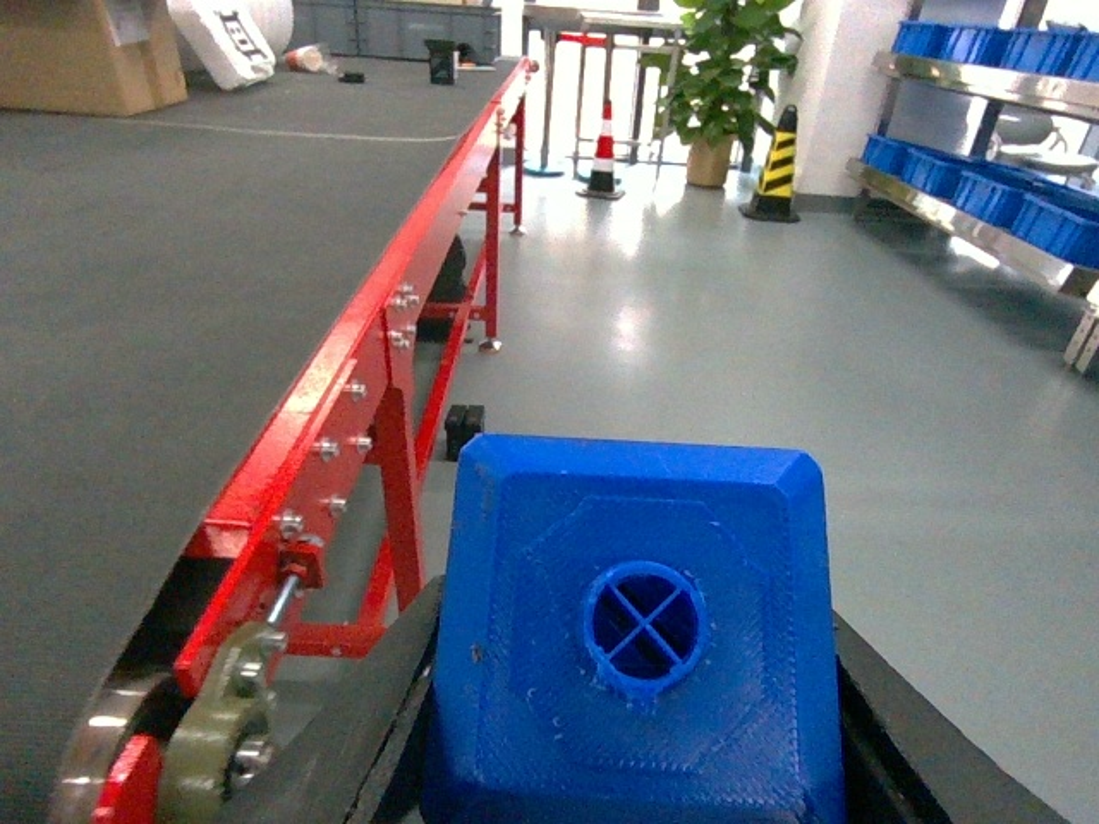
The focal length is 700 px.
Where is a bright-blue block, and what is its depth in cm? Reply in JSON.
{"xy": [636, 668], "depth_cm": 7.5}
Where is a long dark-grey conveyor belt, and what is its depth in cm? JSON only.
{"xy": [189, 244], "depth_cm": 87.0}
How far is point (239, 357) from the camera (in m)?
0.623
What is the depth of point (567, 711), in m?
0.069
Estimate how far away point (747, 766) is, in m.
0.066
